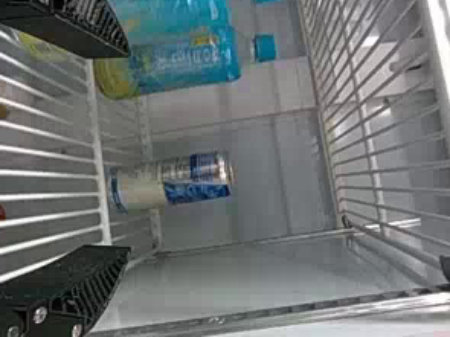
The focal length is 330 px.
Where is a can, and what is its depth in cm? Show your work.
Position in the image: (183, 180)
Edge pixels: (167, 159), (173, 203)
Apparent span = √((173 - 167)² + (203 - 159)²) = 44 px
True span ≈ 4.7 cm
Distance = focal length × true span / apparent span = 330 × 4.7 / 44 = 35.2 cm
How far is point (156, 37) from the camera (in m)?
0.260
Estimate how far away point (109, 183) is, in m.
0.350
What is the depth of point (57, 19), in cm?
12.8
